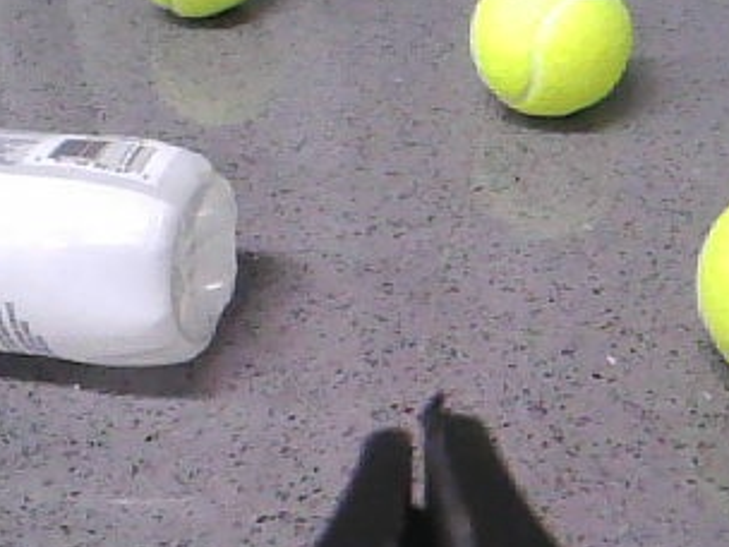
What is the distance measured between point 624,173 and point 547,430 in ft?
0.48

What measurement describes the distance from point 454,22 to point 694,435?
295 millimetres

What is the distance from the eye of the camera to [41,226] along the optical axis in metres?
0.36

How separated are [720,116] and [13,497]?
0.32 metres

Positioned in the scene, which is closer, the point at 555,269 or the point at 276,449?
the point at 276,449

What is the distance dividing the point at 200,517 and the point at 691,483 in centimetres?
14.2

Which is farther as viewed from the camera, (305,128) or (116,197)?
(305,128)

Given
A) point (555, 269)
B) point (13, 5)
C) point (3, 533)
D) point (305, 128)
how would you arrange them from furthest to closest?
point (13, 5) > point (305, 128) > point (555, 269) > point (3, 533)

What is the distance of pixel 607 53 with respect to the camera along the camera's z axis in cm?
47.9

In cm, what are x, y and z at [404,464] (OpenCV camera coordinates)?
(0.4, 1.7, 10.6)

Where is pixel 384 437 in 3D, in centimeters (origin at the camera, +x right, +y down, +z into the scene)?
(0.2, 1.5, 10.9)

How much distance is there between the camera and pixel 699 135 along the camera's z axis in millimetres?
492

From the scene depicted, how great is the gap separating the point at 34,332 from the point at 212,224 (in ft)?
0.21

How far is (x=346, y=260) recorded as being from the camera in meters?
0.44

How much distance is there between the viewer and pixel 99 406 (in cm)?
38.8

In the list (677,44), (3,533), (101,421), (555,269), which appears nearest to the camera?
(3,533)

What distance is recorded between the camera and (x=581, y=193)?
0.46 meters

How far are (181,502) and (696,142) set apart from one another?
10.36 inches

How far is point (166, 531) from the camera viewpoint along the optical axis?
346mm

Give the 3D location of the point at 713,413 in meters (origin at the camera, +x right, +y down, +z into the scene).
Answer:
(0.107, 0.043, 0.365)

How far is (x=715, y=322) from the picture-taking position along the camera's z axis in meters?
0.36

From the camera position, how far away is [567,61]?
0.47m

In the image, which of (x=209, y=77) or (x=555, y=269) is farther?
(x=209, y=77)
